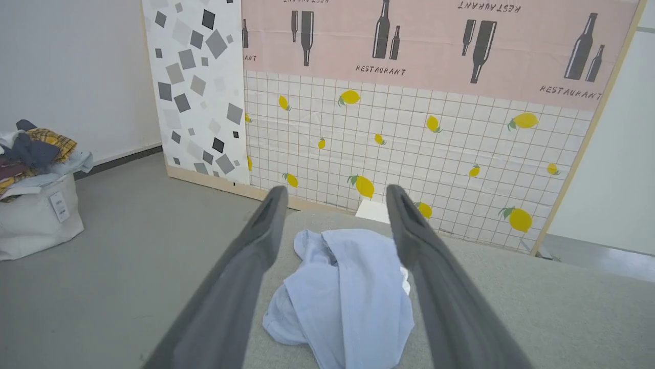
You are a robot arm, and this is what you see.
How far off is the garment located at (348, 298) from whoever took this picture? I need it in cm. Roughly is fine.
29 centimeters

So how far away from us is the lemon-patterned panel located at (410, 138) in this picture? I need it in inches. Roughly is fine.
37 inches

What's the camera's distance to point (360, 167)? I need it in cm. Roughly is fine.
105 centimeters

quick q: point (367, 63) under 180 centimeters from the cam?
Yes

